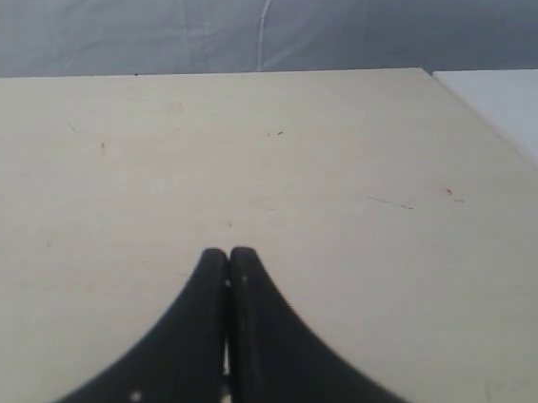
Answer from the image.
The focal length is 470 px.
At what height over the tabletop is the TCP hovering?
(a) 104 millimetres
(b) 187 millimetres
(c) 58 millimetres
b
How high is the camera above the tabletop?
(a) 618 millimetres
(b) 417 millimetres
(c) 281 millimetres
c
